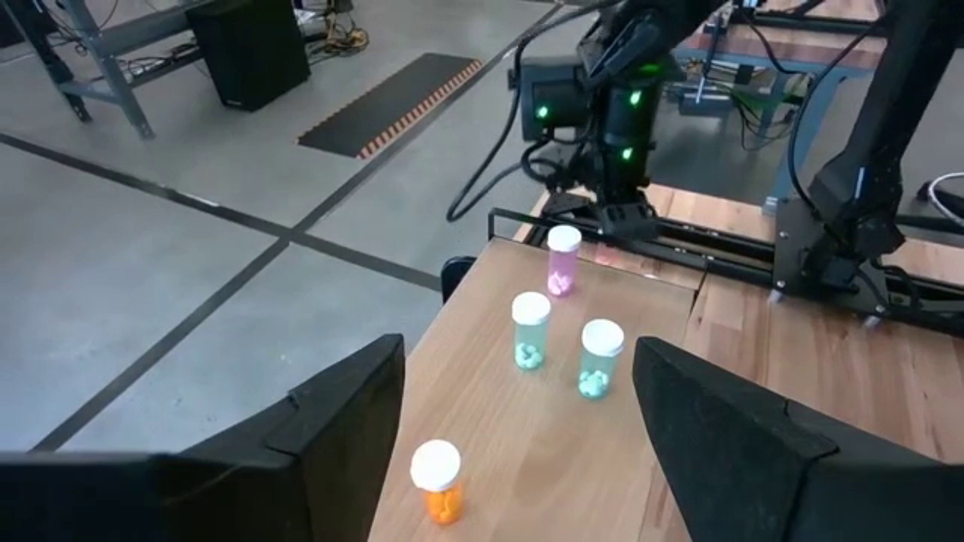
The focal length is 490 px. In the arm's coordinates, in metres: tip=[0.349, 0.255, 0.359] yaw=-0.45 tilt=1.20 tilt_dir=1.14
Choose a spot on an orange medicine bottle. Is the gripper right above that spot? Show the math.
Orange medicine bottle: at (437, 459)
Going straight down, the gripper lands: below the image
Gap right in the image: about -0.044 m
Gap up in the image: about 0.062 m
Image right, in the arm's axes = (cos(yaw), sin(yaw)) = (cos(-0.45), sin(-0.45)) = (0.900, -0.435)
Image up, in the arm's axes = (-sin(yaw), cos(yaw)) = (0.435, 0.900)
Move = gap right * image right + gap up * image up = -0.044 * (0.900, -0.435) + 0.062 * (0.435, 0.900) = (-0.013, 0.075) m
Target = tip + move = (0.349, 0.255) + (-0.013, 0.075) = (0.336, 0.330) m
Length of the move = sqrt((-0.013)^2 + 0.075^2) = 0.076 m
Lined up (within 0.02 m)? 0.076 >= 0.02, so no
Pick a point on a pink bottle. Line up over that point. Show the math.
Pink bottle: at (564, 234)
Going straight down, the gripper lands: below the image
Gap right in the image: about 0.045 m
Gap up in the image: about 0.252 m
Image right, in the arm's axes = (cos(yaw), sin(yaw)) = (cos(-0.45), sin(-0.45)) = (0.900, -0.435)
Image up, in the arm's axes = (-sin(yaw), cos(yaw)) = (0.435, 0.900)
Move = gap right * image right + gap up * image up = 0.045 * (0.900, -0.435) + 0.252 * (0.435, 0.900) = (0.150, 0.207) m
Target = tip + move = (0.349, 0.255) + (0.150, 0.207) = (0.499, 0.462) m
Length of the move = sqrt(0.150^2 + 0.207^2) = 0.256 m
Lined up before the move (within 0.02 m)? 0.256 >= 0.02, so no
